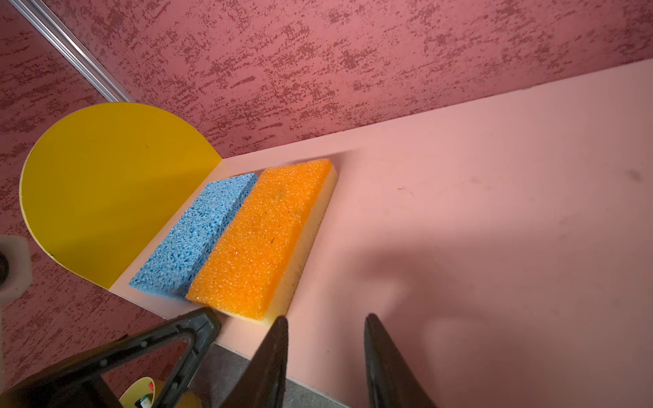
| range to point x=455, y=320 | 3.7 inches. |
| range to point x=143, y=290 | 7.5 inches. |
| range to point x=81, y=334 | 19.0 inches. |
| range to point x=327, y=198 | 6.8 inches. |
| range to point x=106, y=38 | 17.8 inches. |
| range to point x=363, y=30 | 11.5 inches. |
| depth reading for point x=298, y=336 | 4.6 inches. |
